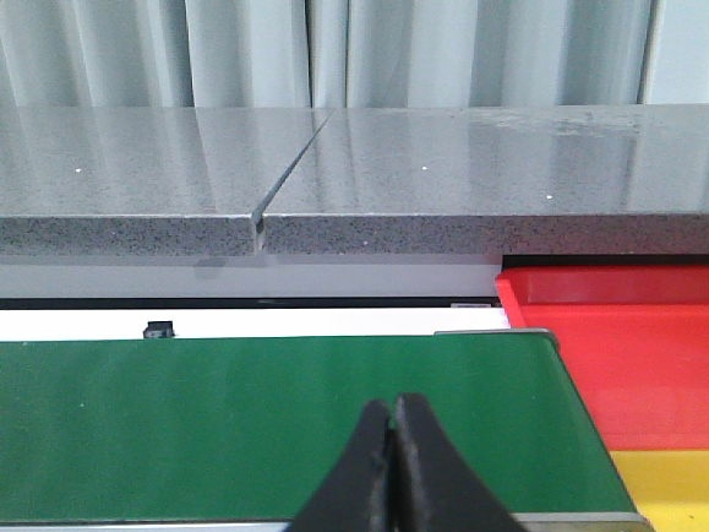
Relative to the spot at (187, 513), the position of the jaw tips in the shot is higher.
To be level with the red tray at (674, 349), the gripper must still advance 13 in.
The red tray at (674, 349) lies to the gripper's right.
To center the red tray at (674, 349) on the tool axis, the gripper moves 9 in to the right and 6 in down.
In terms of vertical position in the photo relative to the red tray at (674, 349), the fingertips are further down.
